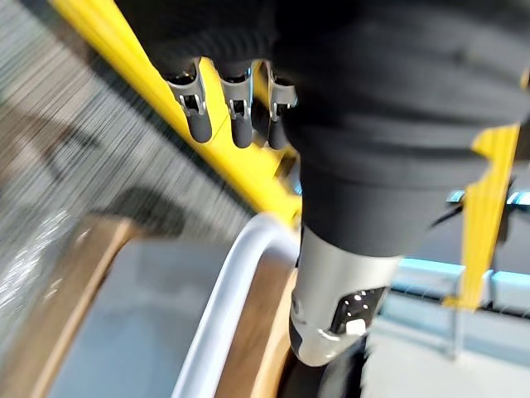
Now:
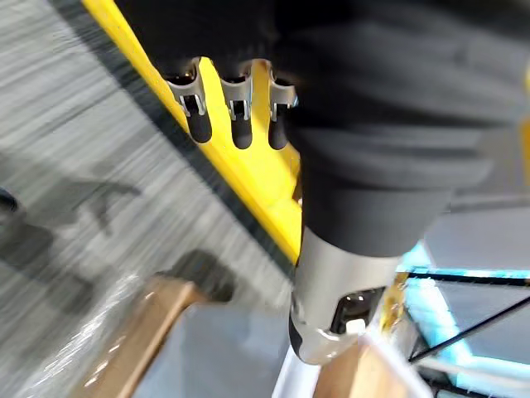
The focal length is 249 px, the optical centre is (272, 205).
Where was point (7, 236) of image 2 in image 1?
out of view
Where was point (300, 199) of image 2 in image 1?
hidden
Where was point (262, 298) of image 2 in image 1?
[214, 229]
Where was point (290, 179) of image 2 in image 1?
hidden
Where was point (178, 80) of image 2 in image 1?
on the gripper
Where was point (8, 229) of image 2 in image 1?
out of view
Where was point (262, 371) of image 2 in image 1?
[196, 299]
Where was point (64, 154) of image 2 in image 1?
out of view
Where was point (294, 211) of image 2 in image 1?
hidden
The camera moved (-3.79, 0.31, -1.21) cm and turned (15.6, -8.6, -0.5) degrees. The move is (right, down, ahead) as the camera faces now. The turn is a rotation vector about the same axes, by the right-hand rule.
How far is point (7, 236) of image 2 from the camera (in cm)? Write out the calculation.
In image 1: out of view, so can't triangulate
Depth ≈ 41.4 cm
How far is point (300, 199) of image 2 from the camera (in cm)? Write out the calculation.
In image 1: hidden, so can't triangulate
Depth ≈ 63.9 cm
